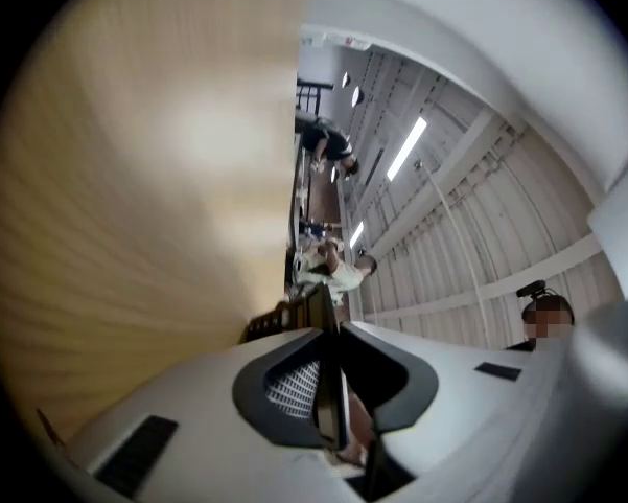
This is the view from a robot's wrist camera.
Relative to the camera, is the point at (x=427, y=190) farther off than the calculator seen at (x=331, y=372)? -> Yep.
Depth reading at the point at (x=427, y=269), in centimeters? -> 248 cm.
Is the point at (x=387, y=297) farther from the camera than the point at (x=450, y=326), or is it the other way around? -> The point at (x=387, y=297).
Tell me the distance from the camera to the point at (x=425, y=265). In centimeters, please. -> 253 cm.
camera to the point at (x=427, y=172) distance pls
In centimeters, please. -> 189 cm.
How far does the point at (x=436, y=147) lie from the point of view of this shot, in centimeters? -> 199 cm.
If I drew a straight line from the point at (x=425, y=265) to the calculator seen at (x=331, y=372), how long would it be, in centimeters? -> 321 cm.
